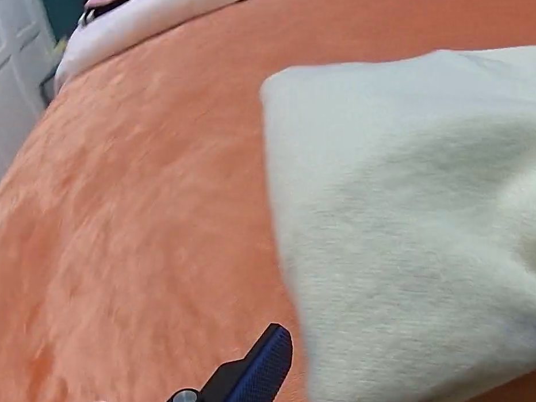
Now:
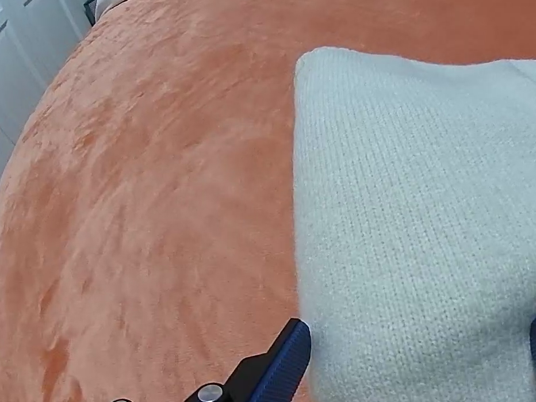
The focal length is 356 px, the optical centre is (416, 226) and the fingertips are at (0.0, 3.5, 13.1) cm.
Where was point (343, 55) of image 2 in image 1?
[302, 70]
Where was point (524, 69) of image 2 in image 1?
[463, 53]
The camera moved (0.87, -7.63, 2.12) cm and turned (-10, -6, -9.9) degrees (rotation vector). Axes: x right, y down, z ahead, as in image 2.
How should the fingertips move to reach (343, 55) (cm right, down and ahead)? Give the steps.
In image 1: (302, 70)
Lens distortion: too large to triangulate
Depth ≈ 21.7 cm
Right of the camera ≈ -4.9 cm
Down from the camera ≈ -11.5 cm
From the fingertips = (right, down, depth) − fingertips = (-4.9, -11.5, 21.7) − (0.0, 3.5, 13.1) = (-4.9, -15.0, 8.6) cm
Is that point where the fingertips would close? no
